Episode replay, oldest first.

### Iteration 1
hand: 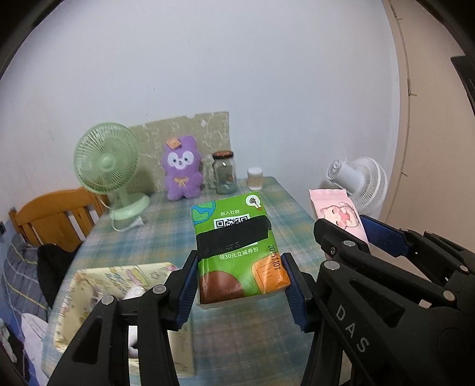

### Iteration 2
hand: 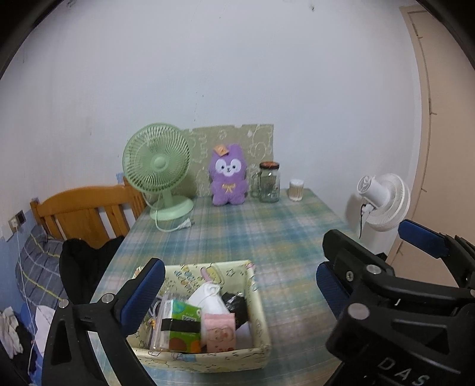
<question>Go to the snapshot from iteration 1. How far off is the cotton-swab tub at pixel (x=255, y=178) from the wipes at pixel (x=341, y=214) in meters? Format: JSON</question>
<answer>{"estimate_m": 0.50}</answer>
